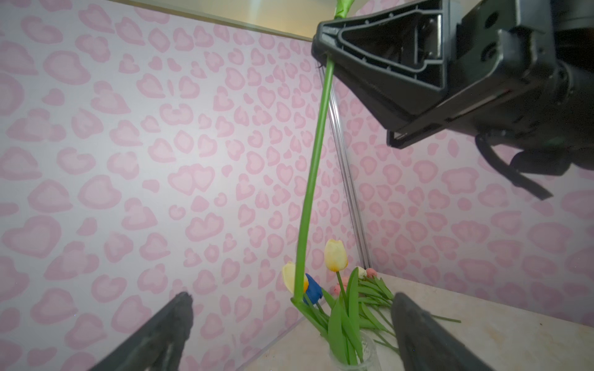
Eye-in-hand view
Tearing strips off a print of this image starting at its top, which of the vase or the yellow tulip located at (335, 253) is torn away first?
The yellow tulip

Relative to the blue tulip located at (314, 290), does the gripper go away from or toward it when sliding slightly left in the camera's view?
Away from

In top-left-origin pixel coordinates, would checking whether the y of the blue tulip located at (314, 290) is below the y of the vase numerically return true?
Yes

